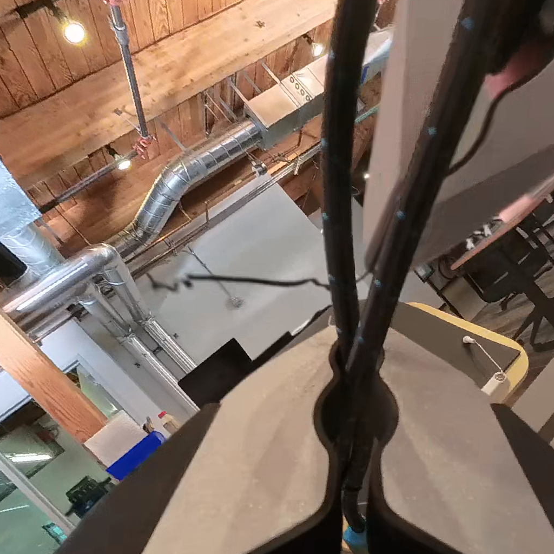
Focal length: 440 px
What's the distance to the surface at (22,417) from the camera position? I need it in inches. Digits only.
178.9
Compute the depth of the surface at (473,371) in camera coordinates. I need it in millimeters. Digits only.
503
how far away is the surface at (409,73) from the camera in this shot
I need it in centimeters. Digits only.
11.2
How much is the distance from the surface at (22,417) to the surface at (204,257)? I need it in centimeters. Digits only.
238.4
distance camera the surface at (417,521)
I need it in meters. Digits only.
0.059
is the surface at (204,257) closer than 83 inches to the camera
no
